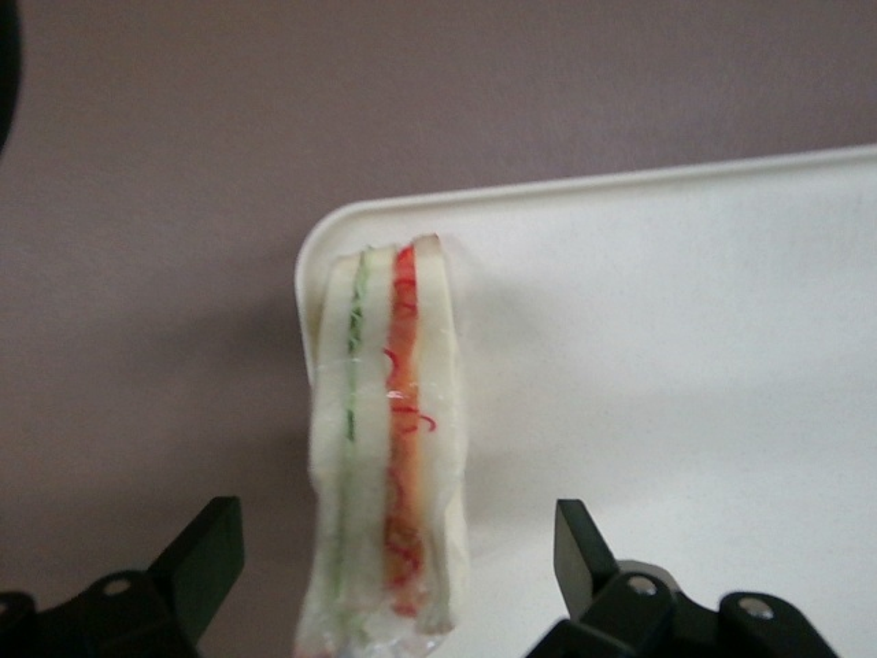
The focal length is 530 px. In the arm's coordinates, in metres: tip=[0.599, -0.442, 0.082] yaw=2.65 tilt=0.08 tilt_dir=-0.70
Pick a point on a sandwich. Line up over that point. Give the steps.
Sandwich: pixel (391, 459)
Spot straight below the gripper: (403, 504)
Offset right in the image ≈ -0.004 m
Offset up in the image ≈ 0.012 m
Image right, in the arm's axes = (cos(yaw), sin(yaw)) = (cos(2.65), sin(2.65)) = (-0.882, 0.472)
Image up, in the arm's axes = (-sin(yaw), cos(yaw)) = (-0.472, -0.882)
Move = offset right * image right + offset up * image up = -0.004 * (-0.882, 0.472) + 0.012 * (-0.472, -0.882) = (-0.002, -0.012) m
Goal = tip + move = (0.599, -0.442) + (-0.002, -0.012) = (0.597, -0.454) m
Distance to move = sqrt((-0.002)^2 + (-0.012)^2) = 0.012 m
Lined up before the move (within 0.02 m)? 0.012 < 0.02, so yes
